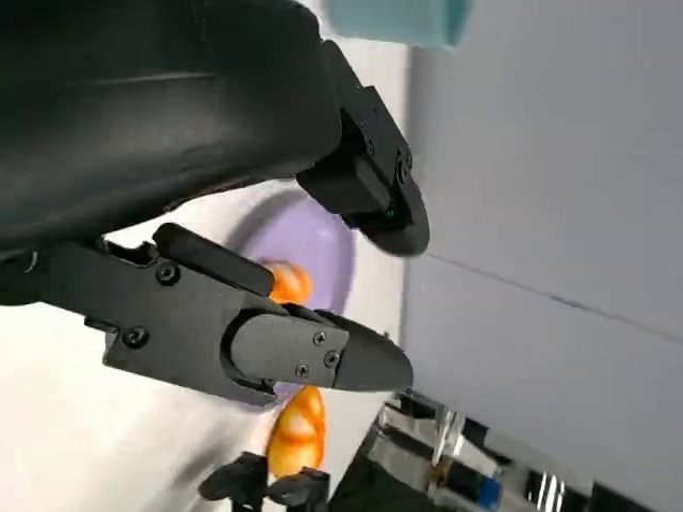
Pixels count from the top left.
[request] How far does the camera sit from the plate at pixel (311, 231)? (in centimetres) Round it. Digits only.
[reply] 39
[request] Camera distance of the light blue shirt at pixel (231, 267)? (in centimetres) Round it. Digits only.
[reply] Light blue shirt not visible
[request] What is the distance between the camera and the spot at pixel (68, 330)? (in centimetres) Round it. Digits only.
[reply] 22
